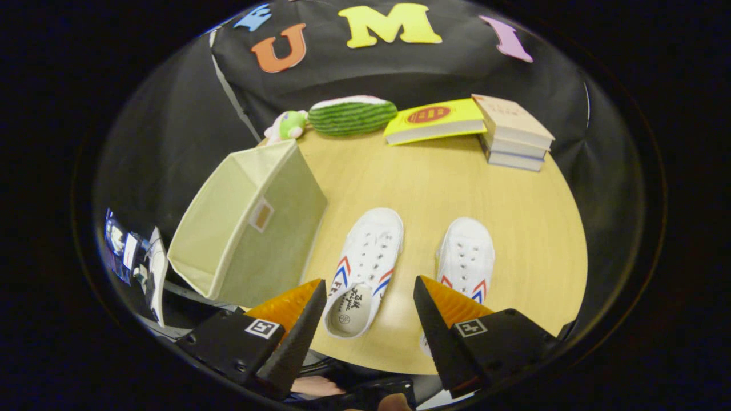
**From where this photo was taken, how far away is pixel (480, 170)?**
Looks like 37.4 cm.

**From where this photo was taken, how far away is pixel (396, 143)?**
Looks like 47.6 cm.

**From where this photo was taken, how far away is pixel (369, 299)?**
Looks like 21.9 cm.

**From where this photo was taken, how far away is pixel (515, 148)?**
Looks like 31.4 cm.

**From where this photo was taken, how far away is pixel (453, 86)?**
Looks like 47.4 cm.

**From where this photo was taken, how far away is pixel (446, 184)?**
Looks like 36.9 cm.

